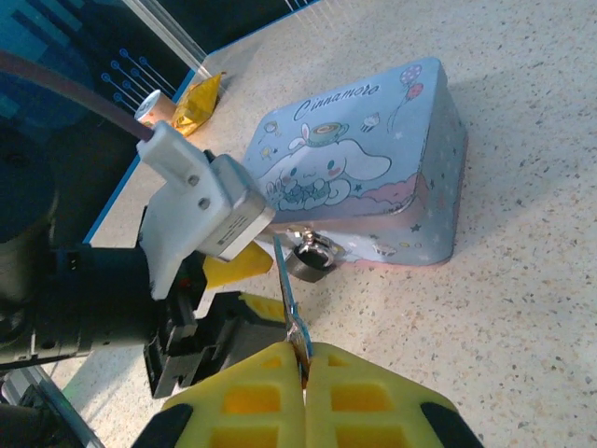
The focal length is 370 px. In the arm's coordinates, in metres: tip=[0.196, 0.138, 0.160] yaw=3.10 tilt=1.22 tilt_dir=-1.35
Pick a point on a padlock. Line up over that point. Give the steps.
Padlock: pixel (308, 257)
Where the gripper would land: (472, 442)
Error right in the image ≈ -0.077 m
Error up in the image ≈ 0.128 m
Image right, in the arm's axes = (cos(yaw), sin(yaw)) = (cos(3.10), sin(3.10)) = (-0.999, 0.042)
Image up, in the arm's axes = (-sin(yaw), cos(yaw)) = (-0.042, -0.999)
Move = error right × image right + error up × image up = -0.077 × (-0.999, 0.042) + 0.128 × (-0.042, -0.999) = (0.072, -0.131) m
New position = tip + move = (0.196, 0.138) + (0.072, -0.131) = (0.268, 0.007) m
Distance to move = √(0.072² + (-0.131)²) = 0.149 m
Lined up to begin with (within 0.02 m)? 0.149 ≥ 0.02, so no
